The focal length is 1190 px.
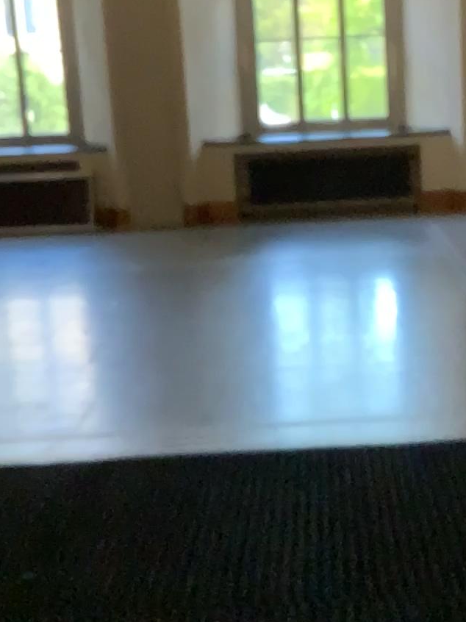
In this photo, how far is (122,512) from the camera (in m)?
4.27

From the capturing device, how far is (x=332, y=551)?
149 inches

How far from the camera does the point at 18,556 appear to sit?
3.93m

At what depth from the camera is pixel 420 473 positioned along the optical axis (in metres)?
4.48

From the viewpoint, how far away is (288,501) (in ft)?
14.1

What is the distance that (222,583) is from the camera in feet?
11.8
